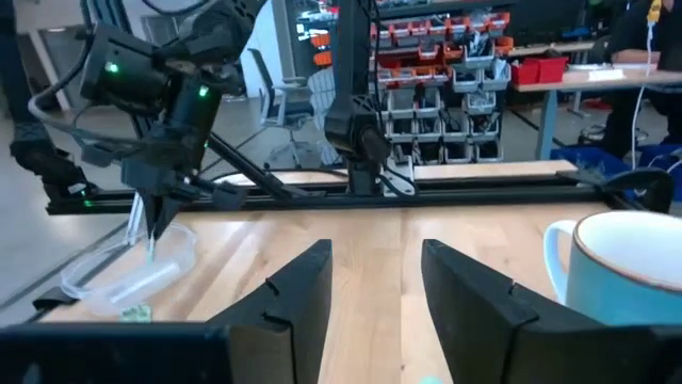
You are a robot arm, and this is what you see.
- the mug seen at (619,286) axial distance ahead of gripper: 8.3cm
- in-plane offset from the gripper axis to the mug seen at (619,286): 16.1cm right, then 7.3cm down
